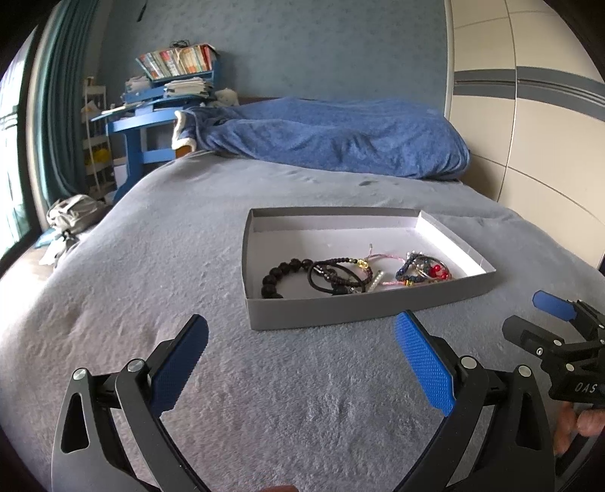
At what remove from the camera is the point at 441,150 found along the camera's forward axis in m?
0.84

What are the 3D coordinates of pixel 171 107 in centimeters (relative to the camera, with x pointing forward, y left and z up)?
(102.4, 77.1, 84.1)

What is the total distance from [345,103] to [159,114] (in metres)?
1.10

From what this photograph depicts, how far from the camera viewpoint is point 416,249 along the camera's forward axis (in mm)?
318

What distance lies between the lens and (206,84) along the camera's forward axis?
0.95 m

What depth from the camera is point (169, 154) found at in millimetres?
1417

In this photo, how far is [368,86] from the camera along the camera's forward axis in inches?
56.23

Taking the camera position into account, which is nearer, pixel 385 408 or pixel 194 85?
pixel 385 408

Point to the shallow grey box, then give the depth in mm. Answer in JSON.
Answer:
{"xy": [340, 310], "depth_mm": 182}

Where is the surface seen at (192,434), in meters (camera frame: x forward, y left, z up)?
(0.098, 0.068, -0.113)

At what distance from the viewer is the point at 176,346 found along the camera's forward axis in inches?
3.06

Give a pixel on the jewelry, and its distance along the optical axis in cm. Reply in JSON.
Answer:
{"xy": [355, 273], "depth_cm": 26.0}

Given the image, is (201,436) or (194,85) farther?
(194,85)

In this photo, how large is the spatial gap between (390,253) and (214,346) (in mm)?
247

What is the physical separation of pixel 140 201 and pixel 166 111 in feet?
3.42

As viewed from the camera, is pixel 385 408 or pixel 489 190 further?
pixel 489 190

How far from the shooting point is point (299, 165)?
91.0cm

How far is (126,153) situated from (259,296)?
5.915ft

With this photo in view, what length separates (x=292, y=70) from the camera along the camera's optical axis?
134.4cm
